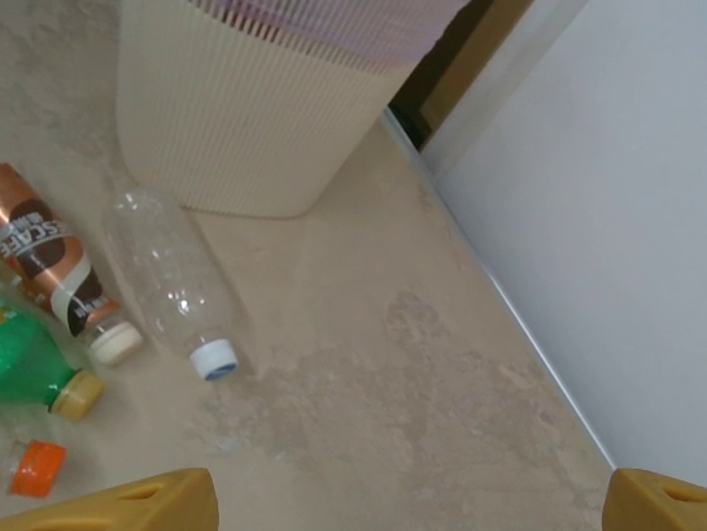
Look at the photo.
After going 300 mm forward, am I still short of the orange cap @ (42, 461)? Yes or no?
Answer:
No
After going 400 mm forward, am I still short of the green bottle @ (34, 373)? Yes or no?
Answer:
No
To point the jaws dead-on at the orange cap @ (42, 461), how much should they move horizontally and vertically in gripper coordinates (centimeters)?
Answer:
21.2 to the left; 13.7 down
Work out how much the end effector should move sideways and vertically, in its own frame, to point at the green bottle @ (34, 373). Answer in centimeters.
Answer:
23.3 to the left; 10.4 down
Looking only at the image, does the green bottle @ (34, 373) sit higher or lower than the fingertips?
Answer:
Higher
